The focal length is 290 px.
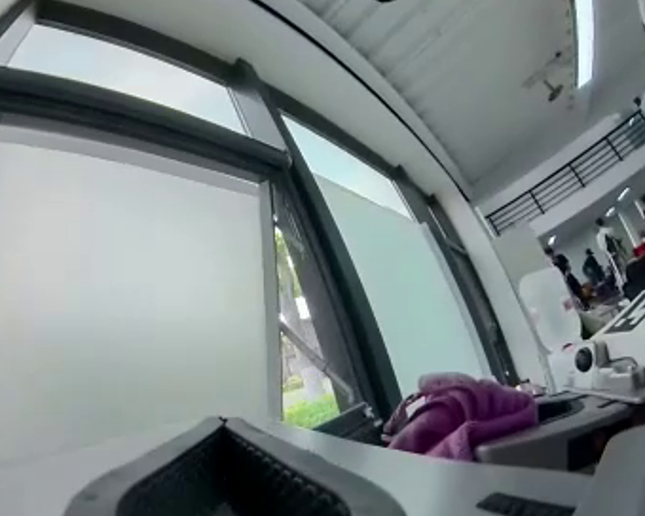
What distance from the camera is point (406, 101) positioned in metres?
2.27

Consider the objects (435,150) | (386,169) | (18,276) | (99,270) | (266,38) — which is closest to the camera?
(18,276)

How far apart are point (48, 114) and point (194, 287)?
1.708ft

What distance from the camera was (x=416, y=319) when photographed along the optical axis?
1392 mm

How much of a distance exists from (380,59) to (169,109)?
1.76 meters

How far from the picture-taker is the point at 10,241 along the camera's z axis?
328 millimetres

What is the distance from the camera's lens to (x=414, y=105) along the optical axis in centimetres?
233.8

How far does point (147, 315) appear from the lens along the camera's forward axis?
530mm

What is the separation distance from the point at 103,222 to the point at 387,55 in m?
2.07

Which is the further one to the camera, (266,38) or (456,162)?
(456,162)

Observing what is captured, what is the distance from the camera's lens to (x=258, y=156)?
0.79 meters

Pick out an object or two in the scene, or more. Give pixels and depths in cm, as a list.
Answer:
- cloth (471, 412): 17.7 cm

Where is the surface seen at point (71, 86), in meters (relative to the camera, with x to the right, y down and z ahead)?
(-0.469, -0.375, 0.386)

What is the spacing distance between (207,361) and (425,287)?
4.548 ft

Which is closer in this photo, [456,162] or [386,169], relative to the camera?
[386,169]

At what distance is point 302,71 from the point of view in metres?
1.38

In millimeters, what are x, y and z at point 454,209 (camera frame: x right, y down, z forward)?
(1394, -505, 3118)

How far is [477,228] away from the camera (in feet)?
9.73
